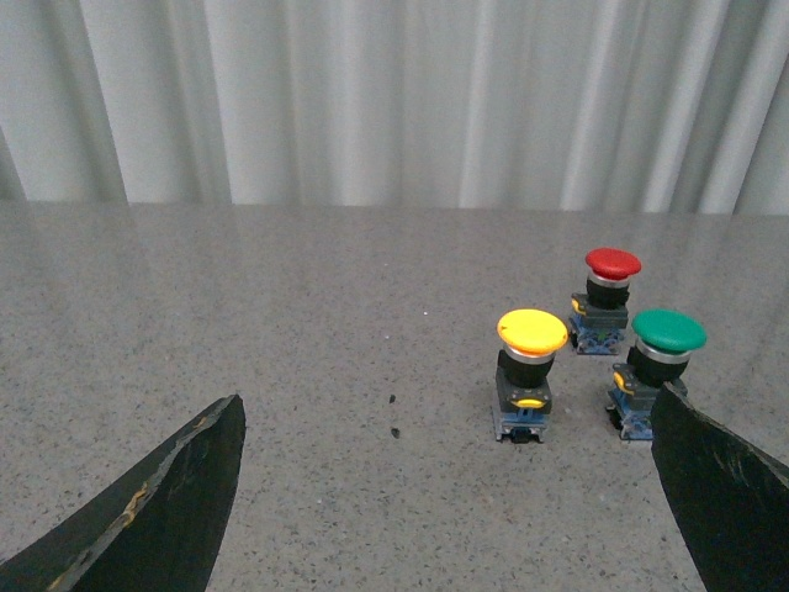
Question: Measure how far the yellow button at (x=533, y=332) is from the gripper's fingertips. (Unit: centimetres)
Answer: Around 18.4 centimeters.

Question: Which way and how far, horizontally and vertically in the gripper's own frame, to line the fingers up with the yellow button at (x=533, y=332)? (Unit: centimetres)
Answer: Right 6.8 centimeters, down 8.1 centimeters.

